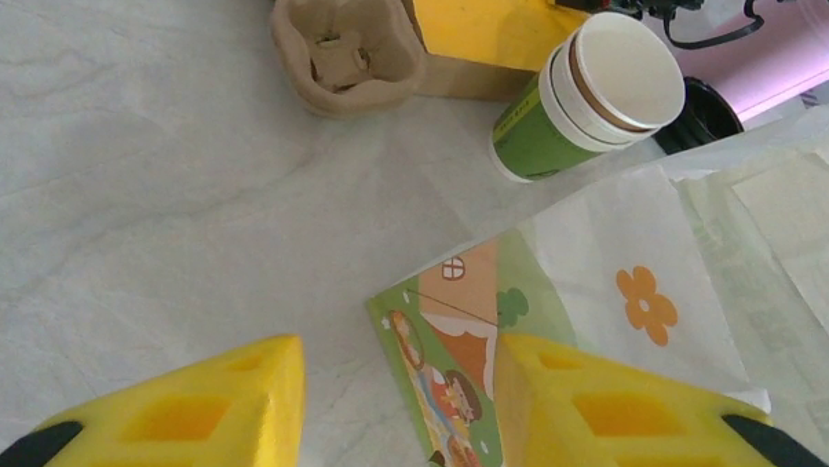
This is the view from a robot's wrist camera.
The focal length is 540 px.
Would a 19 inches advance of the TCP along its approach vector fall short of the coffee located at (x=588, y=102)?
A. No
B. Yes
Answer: A.
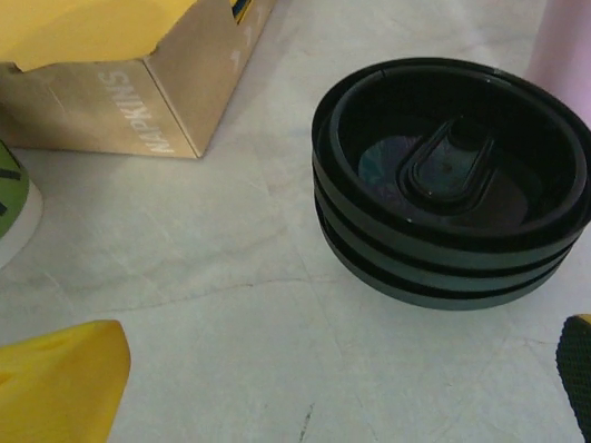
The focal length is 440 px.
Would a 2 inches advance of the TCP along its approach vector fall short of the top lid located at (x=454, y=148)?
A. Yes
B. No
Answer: A.
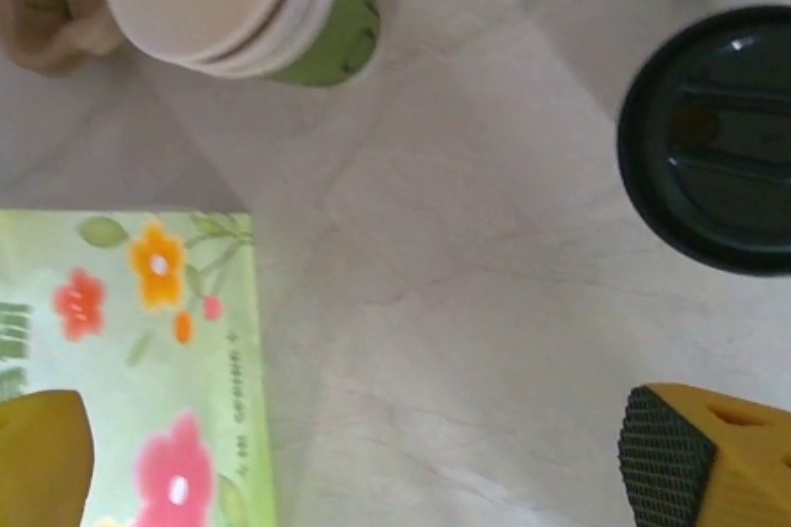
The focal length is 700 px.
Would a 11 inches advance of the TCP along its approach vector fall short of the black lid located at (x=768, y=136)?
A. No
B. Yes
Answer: A.
